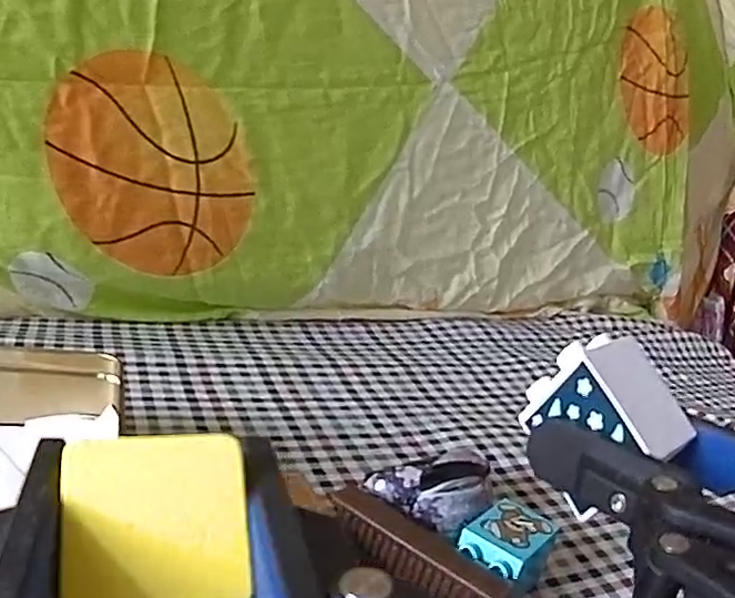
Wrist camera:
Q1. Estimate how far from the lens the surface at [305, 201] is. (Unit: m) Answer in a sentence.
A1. Along the camera's viewing axis, the surface at [305, 201] is 0.512 m out.

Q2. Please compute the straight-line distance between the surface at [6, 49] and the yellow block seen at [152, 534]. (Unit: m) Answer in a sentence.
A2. The direct distance between the surface at [6, 49] and the yellow block seen at [152, 534] works out to 0.393 m.

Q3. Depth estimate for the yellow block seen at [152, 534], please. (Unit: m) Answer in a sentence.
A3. The yellow block seen at [152, 534] sits 0.093 m from the camera.

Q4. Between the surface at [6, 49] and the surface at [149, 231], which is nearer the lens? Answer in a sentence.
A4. The nearer to the camera, of the surface at [149, 231] and the surface at [6, 49], is the surface at [6, 49].

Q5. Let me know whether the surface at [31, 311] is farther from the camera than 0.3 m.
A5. Yes

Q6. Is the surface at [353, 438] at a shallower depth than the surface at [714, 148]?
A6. Yes

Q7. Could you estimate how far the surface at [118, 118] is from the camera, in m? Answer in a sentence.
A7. Measured from the camera, the surface at [118, 118] is 0.423 m away.

